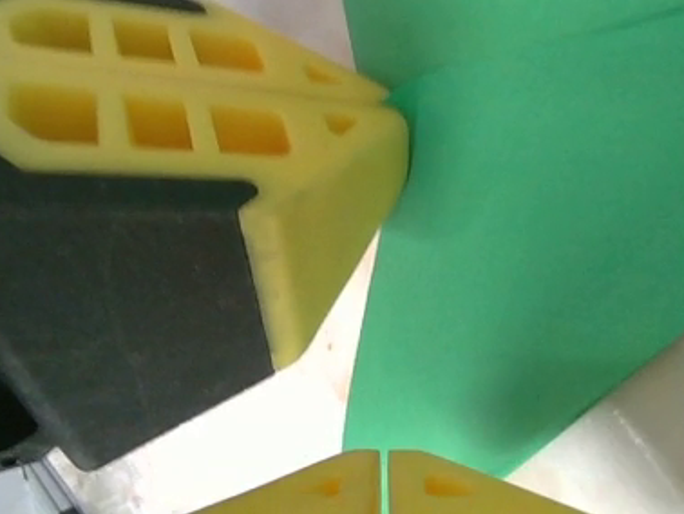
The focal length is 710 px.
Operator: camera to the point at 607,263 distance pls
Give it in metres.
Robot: Around 0.087 m
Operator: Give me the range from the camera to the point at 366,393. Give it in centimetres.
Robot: Around 14.1 cm
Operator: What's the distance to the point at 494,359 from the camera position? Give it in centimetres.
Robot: Around 10.8 cm
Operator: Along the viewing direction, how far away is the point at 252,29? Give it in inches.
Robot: Around 4.1 in
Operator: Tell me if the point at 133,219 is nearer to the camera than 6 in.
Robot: Yes
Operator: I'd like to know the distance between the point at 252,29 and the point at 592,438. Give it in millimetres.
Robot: Around 76 mm
